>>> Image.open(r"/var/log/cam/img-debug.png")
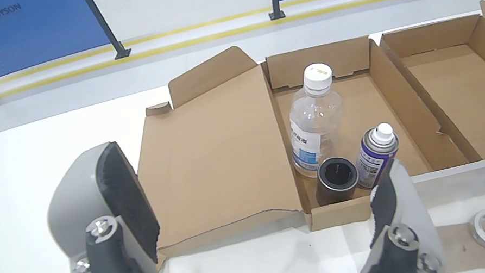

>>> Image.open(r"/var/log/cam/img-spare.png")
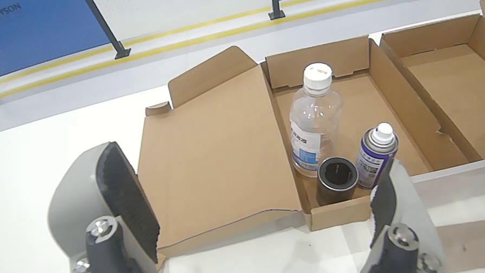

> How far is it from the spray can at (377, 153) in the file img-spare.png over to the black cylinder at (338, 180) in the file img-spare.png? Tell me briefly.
About 62 mm apart.
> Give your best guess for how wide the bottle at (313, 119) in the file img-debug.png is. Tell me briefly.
Approximately 59 mm.
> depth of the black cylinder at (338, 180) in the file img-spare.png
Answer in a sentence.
That's 344 mm.
